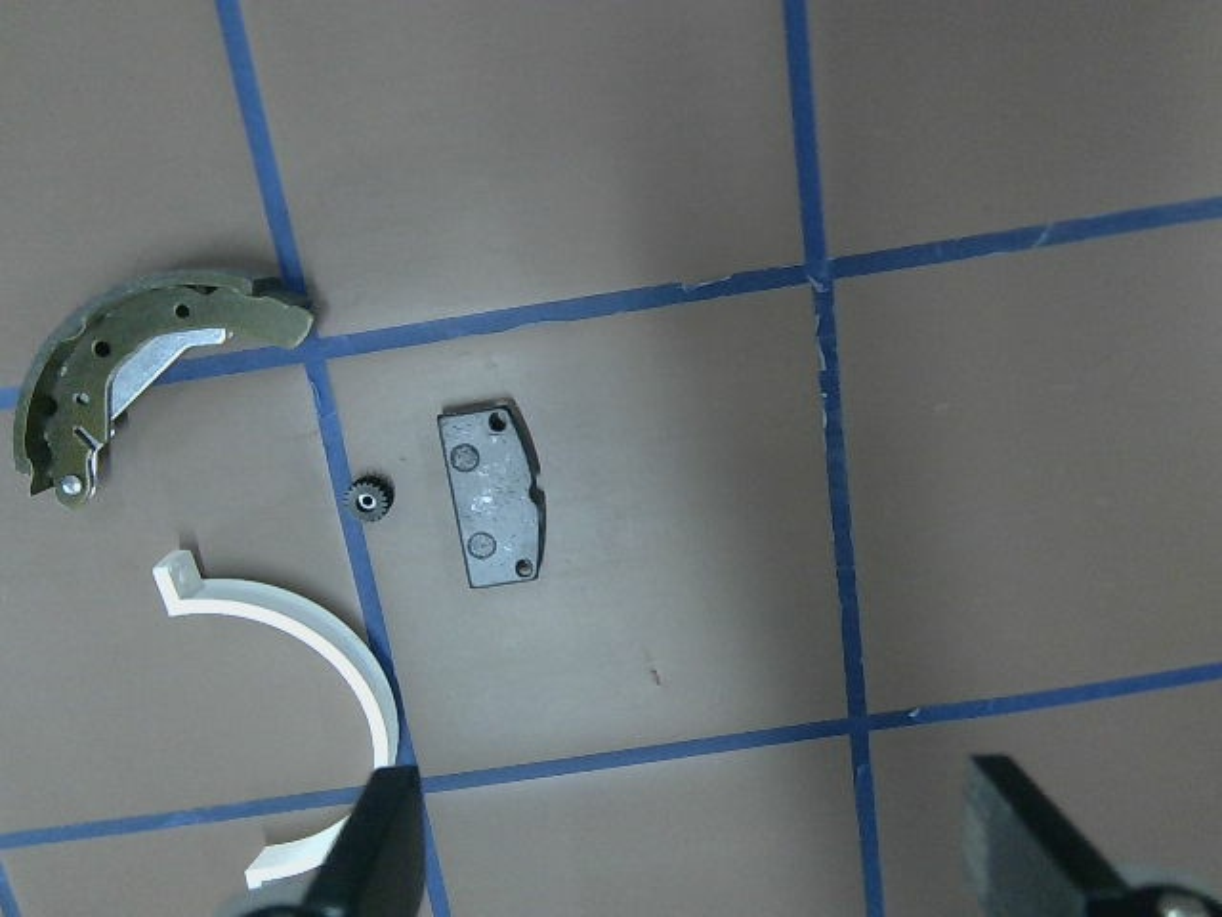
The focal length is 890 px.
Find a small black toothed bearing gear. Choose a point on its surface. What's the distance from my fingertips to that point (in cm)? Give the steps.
Where the fingertips would meet: pixel (684, 779), depth ≈ 16.0 cm
Small black toothed bearing gear: pixel (371, 495), depth ≈ 42.5 cm
Forward = object depth − fingertip depth = 42.5 − 16.0 = 26.5 cm
Right of the fingertips ≈ -13.0 cm
Down from the fingertips ≈ -4.1 cm
Distance = √(forward² + right² + down²) = √(26.5² + (-13.0)² + (-4.1)²) = 29.8 cm
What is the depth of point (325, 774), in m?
0.475
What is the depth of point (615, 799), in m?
0.481
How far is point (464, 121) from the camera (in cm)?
39.1
